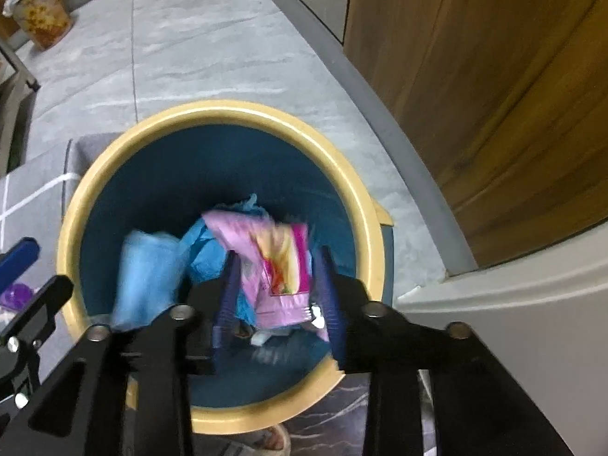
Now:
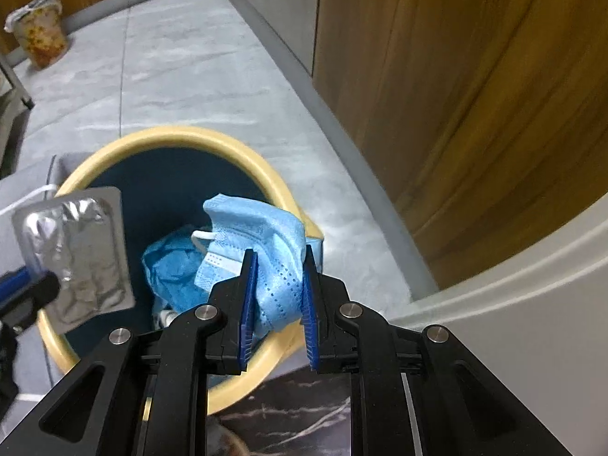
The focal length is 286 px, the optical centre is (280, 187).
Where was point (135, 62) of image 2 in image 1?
[146, 33]
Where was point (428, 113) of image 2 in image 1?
[480, 90]
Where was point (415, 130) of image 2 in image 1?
[464, 106]
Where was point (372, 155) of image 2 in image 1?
[413, 128]
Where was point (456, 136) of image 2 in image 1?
[509, 117]
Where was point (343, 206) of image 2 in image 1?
[379, 178]
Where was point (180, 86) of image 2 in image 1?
[197, 55]
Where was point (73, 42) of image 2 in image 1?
[77, 18]
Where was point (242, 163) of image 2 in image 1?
[300, 142]
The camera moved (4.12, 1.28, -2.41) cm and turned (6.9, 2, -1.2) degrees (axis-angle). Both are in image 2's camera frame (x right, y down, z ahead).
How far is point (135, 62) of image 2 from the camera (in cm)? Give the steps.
In image 1: (146, 33)
Lens distortion: too large to triangulate
Depth ≈ 78.4 cm
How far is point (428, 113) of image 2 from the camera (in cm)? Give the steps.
In image 1: (480, 90)
Lens distortion: too large to triangulate
Depth ≈ 27.1 cm
